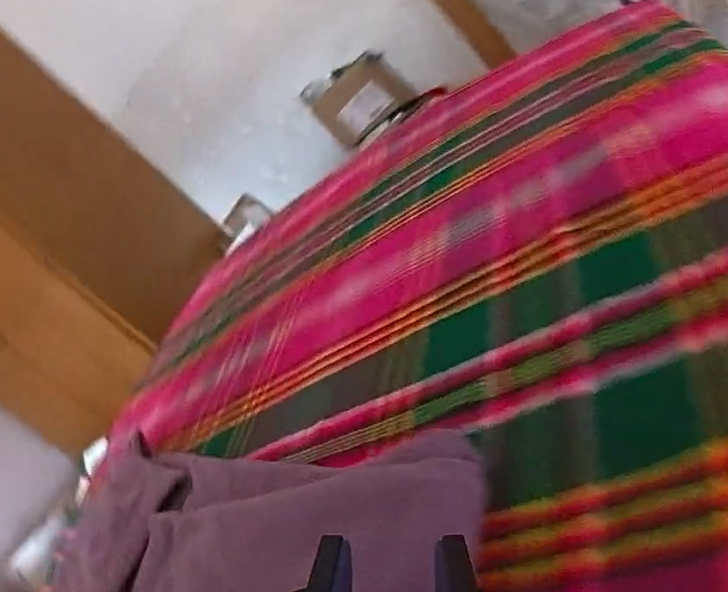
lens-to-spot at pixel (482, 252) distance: 26 cm
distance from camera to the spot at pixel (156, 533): 27 cm
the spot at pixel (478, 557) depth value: 14 cm
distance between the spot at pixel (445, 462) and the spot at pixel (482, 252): 13 cm
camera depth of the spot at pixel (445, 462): 16 cm
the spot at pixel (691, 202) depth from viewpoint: 18 cm
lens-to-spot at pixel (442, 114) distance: 53 cm
